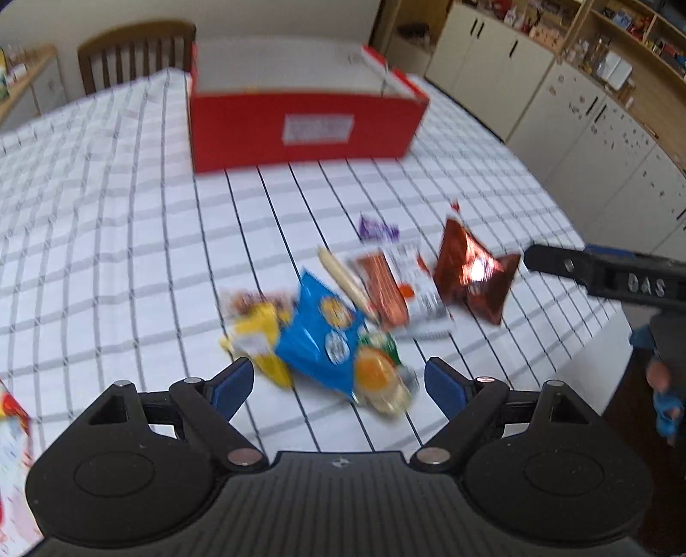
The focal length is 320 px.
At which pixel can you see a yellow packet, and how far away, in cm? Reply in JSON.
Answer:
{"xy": [258, 338], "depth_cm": 21.0}

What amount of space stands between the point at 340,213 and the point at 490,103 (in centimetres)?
221.2

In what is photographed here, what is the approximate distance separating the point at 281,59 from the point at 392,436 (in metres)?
0.514

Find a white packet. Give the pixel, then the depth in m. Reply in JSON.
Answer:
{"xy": [417, 277], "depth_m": 0.275}

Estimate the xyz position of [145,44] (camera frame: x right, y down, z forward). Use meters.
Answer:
(-0.650, -0.815, 0.696)

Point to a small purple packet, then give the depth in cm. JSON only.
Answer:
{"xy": [377, 229], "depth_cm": 32.1}

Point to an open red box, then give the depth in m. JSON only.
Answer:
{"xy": [300, 124], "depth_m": 0.311}

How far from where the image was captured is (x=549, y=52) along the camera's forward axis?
1.244 metres

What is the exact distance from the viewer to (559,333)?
12.50 inches

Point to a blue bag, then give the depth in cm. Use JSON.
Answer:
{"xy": [320, 338], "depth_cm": 21.1}

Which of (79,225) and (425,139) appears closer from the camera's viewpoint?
(79,225)

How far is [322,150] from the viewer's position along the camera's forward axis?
35.5 cm

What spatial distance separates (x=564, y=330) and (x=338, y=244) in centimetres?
29.4

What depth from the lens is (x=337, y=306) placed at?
0.764ft

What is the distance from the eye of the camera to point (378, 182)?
1.239 feet

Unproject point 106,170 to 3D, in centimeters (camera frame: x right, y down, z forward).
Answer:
(-28.5, -14.2, 29.8)

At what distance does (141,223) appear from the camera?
0.274 meters

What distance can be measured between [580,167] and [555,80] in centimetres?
56.8

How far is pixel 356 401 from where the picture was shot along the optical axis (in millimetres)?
226

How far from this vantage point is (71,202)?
26.5 centimetres

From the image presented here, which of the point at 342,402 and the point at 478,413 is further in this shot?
the point at 342,402

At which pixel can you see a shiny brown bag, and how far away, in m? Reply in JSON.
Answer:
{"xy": [471, 269], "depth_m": 0.271}

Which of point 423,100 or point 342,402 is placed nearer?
point 342,402
